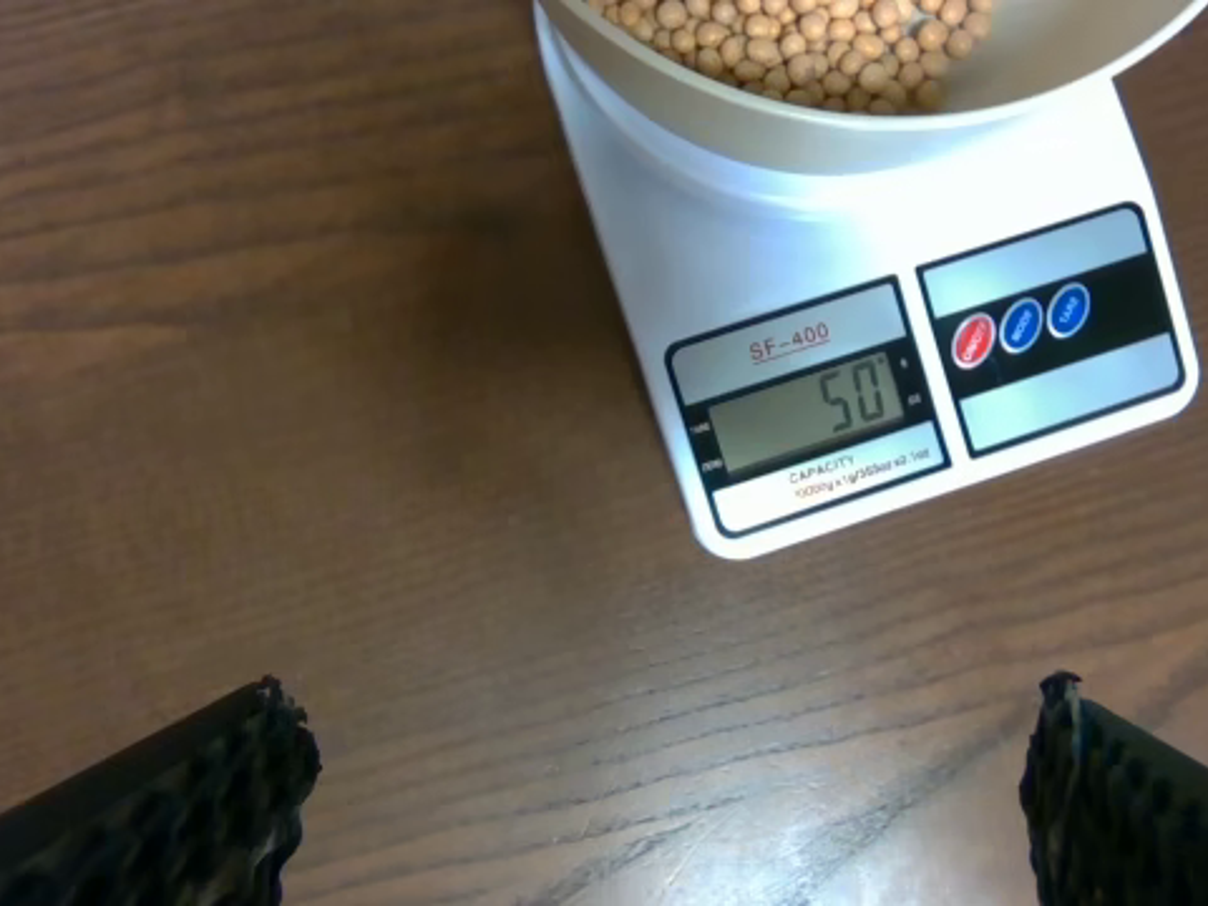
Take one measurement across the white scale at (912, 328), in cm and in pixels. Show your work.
Physical size ≈ 15.1 cm
Opposite edges: (618, 291), (1129, 127)
Apparent size = √((1129 - 618)² + (291 - 127)²) = 537 px
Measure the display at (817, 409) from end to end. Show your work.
Physical size ≈ 5.1 cm
Opposite edges: (717, 443), (894, 384)
Apparent size = √((894 - 717)² + (443 - 384)²) = 187 px
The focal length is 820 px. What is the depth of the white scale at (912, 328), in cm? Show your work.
Depth = focal length × physical size / apparent size = 820 × 15.1 / 537 = 23.1 cm
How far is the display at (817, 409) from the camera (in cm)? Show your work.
Depth = focal length × physical size / apparent size = 820 × 5.1 / 187 = 22.4 cm
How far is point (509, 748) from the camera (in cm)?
23.1
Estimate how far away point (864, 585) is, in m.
0.238
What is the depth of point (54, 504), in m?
0.230
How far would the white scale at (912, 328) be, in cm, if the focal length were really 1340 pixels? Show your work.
Depth = focal length × physical size / apparent size = 1340 × 15.1 / 537 = 37.7 cm
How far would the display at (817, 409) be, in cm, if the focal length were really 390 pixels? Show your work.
Depth = focal length × physical size / apparent size = 390 × 5.1 / 187 = 10.6 cm
